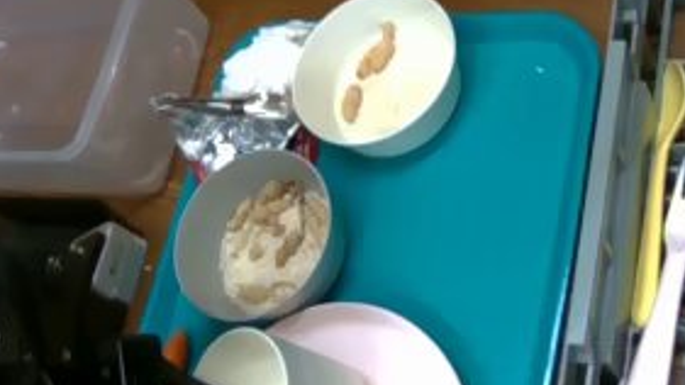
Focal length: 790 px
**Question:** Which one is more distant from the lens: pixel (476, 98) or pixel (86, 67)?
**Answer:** Checking pixel (476, 98) against pixel (86, 67), the farther from the camera turns out to be pixel (86, 67).

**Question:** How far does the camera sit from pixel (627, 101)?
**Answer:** Pixel (627, 101) sits 0.406 metres from the camera.

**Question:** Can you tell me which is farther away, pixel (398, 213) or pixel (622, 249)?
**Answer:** Seen from the camera, of pixel (398, 213) and pixel (622, 249) the further one is pixel (398, 213).

